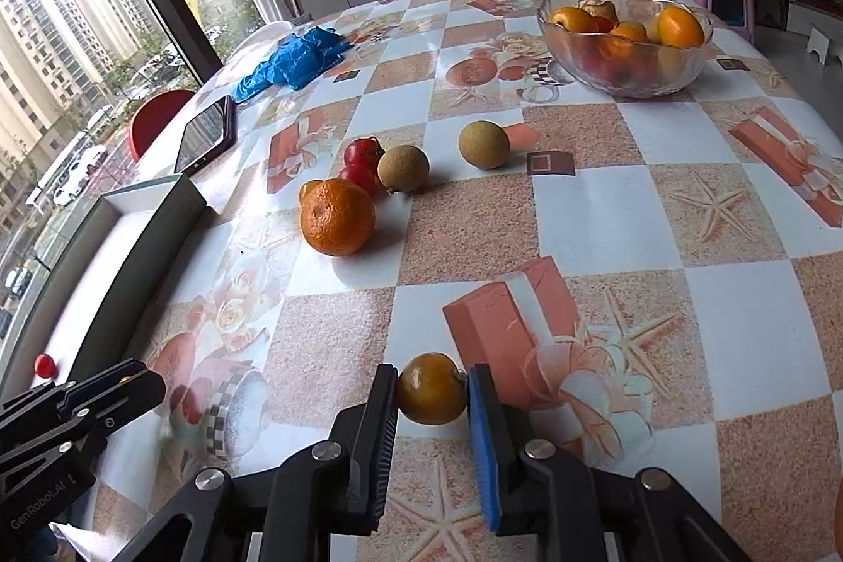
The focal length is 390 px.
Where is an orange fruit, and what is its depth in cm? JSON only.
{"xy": [336, 209], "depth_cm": 17.2}
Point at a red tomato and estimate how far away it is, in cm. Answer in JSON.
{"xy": [364, 152], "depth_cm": 21.5}
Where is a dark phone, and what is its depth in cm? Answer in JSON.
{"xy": [210, 132], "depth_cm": 35.6}
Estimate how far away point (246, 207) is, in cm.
25.2
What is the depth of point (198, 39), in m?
1.038
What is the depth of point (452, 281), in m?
0.168
